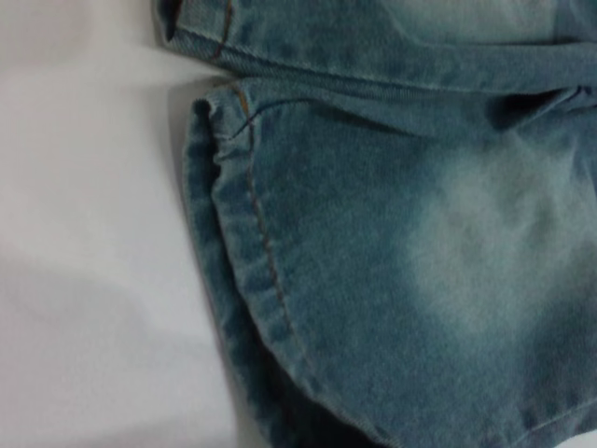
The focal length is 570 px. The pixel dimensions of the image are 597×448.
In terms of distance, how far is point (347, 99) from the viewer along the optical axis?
208 mm

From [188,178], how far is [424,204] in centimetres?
11.4

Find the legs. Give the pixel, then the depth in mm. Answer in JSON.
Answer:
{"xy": [308, 84], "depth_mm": 203}

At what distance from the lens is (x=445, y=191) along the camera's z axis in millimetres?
258

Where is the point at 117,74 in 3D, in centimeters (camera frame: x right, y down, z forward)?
(-5.3, -4.6, 17.3)

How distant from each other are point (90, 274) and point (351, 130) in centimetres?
11.6

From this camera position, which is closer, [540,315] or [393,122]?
[393,122]

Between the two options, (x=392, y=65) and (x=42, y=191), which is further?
(x=392, y=65)

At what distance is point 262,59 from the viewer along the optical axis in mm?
194

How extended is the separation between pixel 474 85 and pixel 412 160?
40mm

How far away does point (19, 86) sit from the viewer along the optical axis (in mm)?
155

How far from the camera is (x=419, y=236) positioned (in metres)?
0.246

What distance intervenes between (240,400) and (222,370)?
0.49 inches

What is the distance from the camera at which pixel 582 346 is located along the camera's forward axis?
29.8cm

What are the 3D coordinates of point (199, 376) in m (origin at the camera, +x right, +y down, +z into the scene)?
(-0.029, 0.048, 0.180)

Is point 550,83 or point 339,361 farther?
point 550,83

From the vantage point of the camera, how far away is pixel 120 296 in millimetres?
167

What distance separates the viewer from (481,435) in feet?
0.856
